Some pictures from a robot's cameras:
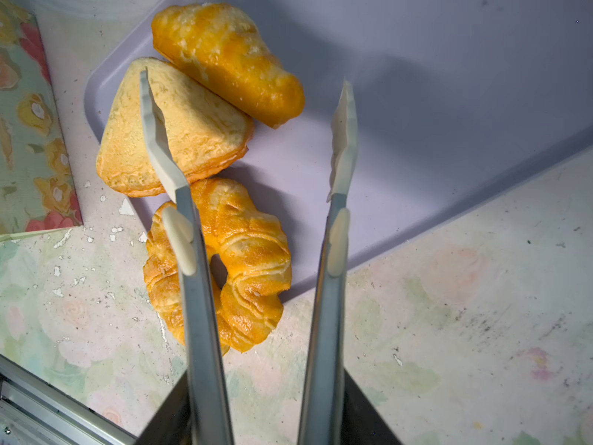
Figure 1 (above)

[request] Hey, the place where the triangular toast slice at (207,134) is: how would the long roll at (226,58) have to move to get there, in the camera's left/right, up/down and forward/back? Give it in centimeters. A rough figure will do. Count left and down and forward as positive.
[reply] [+2, +3, +3]
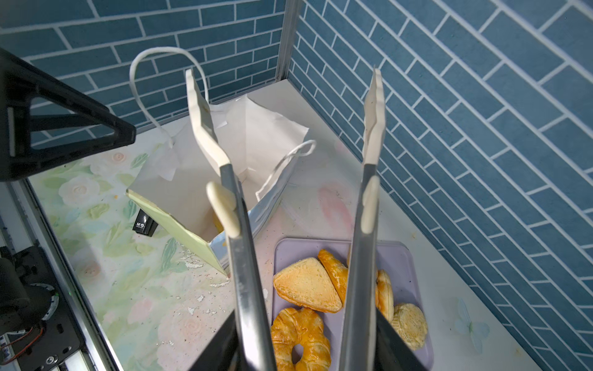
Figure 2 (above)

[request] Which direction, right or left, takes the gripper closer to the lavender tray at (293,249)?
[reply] left
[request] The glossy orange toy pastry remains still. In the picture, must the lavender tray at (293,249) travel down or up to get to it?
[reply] down
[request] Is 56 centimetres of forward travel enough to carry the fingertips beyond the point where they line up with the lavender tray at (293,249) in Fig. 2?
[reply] yes
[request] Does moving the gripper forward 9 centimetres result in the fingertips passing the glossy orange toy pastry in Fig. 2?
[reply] no
